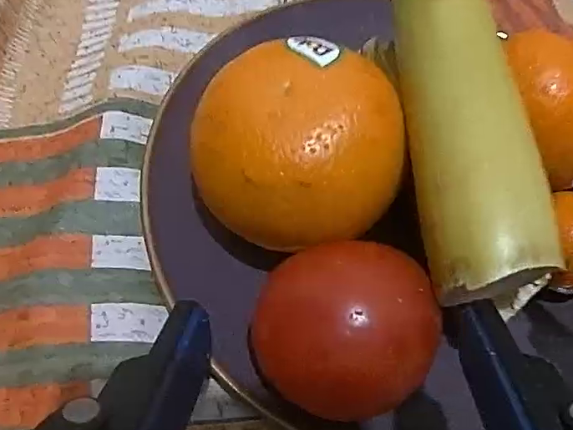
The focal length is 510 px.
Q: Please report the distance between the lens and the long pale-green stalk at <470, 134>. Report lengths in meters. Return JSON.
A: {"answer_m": 0.130}
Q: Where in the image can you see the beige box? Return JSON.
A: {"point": null}
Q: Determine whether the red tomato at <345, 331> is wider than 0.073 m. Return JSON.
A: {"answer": false}
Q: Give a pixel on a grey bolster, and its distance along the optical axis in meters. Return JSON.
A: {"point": null, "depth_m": null}
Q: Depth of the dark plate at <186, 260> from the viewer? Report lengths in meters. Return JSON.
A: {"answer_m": 0.149}
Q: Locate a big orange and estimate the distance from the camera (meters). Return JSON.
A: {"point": [299, 143], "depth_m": 0.136}
